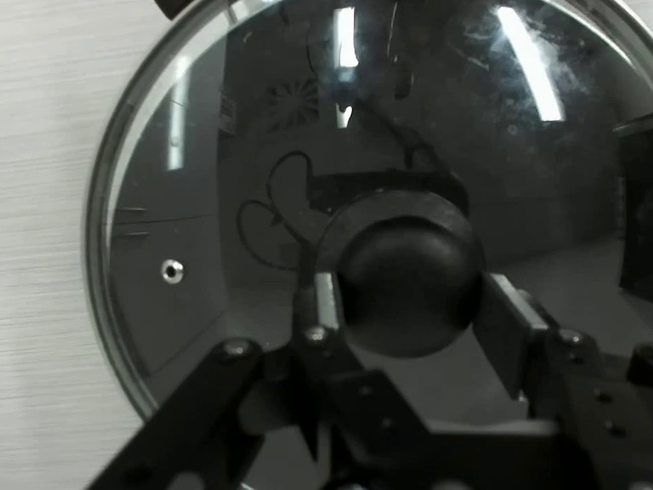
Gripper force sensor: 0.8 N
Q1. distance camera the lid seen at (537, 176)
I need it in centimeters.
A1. 20.5 centimeters

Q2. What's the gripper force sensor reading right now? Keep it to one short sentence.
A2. The gripper force sensor reads 0.8 N.

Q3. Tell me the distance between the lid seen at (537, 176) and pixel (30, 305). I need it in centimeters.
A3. 31.3 centimeters

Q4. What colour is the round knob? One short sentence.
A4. The knob is black.

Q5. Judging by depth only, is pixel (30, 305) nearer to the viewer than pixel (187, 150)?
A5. no

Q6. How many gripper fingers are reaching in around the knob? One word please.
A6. Two

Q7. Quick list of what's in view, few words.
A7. Glass lid with knob, gripper fingers, pale tabletop

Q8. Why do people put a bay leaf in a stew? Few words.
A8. To add flavour

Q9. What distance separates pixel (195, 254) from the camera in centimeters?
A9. 21.4 centimeters

